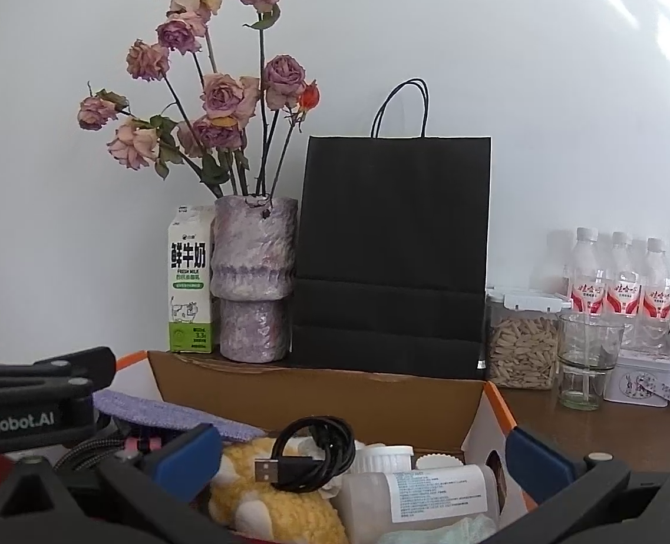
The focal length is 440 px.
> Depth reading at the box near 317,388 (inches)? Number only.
14.5
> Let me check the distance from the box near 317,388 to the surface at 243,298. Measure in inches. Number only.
10.7
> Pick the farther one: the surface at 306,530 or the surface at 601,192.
surface at 601,192
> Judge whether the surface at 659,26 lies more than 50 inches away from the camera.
No.
